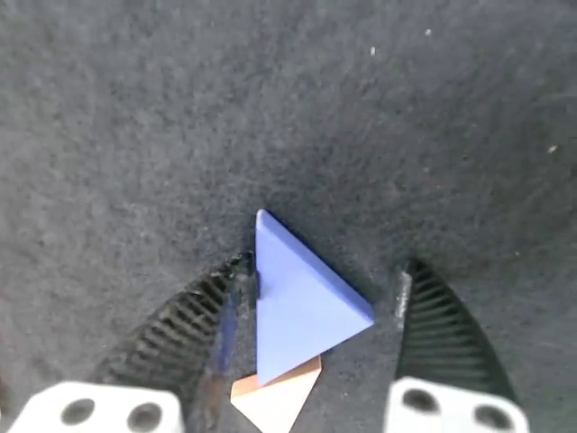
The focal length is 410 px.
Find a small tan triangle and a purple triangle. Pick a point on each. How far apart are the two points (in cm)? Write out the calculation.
Small tan triangle: at (273, 405), depth ≈ 14.2 cm
Purple triangle: at (309, 310), depth ≈ 11.9 cm
Difference across the image ≈ 4.0 cm
Depth difference = 14.2 - 11.9 = 2.3 cm
Straight-line distance = sqrt(difference across the image^2 + depth difference^2) = sqrt(4.0^2 + 2.3^2) = 4.6 cm
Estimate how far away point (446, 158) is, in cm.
9.7
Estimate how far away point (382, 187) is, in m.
0.10
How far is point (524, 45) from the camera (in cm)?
8.3
